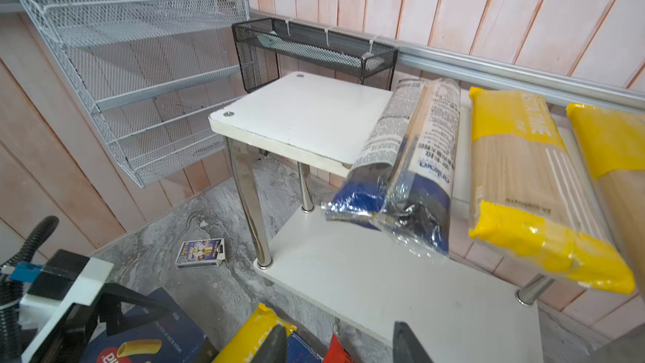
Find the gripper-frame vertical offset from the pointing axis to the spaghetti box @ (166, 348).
Down 0.265 m
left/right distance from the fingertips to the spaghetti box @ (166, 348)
Left 0.248 m
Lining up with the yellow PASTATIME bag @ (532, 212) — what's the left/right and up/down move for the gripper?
Right 0.125 m; up 0.008 m
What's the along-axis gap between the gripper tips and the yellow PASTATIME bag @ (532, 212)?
~0.073 m
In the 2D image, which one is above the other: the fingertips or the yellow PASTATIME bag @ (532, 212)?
The yellow PASTATIME bag @ (532, 212)
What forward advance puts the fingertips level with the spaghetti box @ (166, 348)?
~0.172 m
